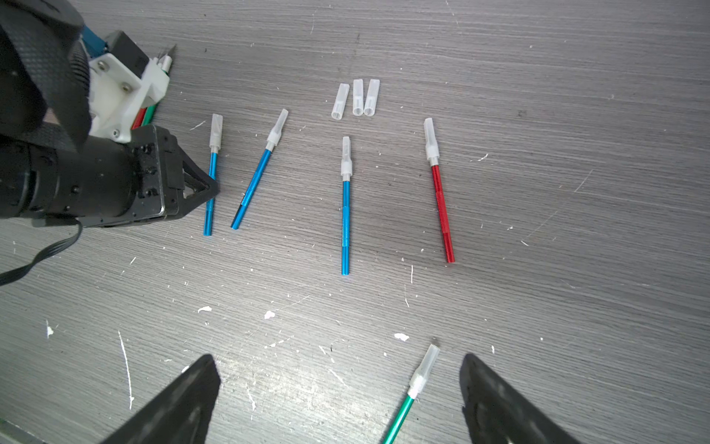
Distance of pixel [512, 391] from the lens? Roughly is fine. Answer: 7 centimetres.
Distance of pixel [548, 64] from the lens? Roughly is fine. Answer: 27 centimetres.
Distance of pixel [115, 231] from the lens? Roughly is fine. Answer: 32 centimetres.
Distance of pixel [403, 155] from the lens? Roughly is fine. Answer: 28 centimetres.
